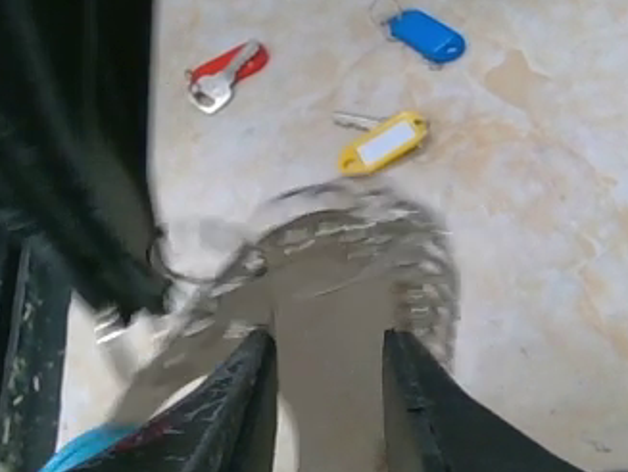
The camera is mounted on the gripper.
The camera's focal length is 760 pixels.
Comparing the spot at (x=72, y=380) and the spot at (x=41, y=215), the more distant object is the spot at (x=72, y=380).
Comparing the spot at (x=621, y=167) and the spot at (x=52, y=292), the more distant object is the spot at (x=52, y=292).
Comparing the spot at (x=129, y=281) and the spot at (x=204, y=457), the more distant object is the spot at (x=129, y=281).
distance from the spot at (x=41, y=215) to the spot at (x=72, y=380) is roughly 25.6 cm
